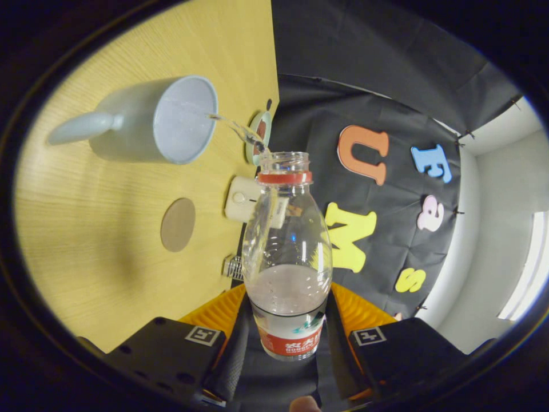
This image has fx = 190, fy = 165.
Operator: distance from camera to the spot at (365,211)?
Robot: 0.861m
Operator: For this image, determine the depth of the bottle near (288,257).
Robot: 0.093m
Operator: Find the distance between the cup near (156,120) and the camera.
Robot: 0.095m
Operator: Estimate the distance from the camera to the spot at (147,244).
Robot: 0.225m
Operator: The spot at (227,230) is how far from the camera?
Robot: 0.565m
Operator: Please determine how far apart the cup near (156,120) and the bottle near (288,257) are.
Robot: 0.131m
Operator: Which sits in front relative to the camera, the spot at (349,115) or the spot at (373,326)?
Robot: The spot at (373,326)
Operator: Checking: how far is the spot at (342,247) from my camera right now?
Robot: 0.850m
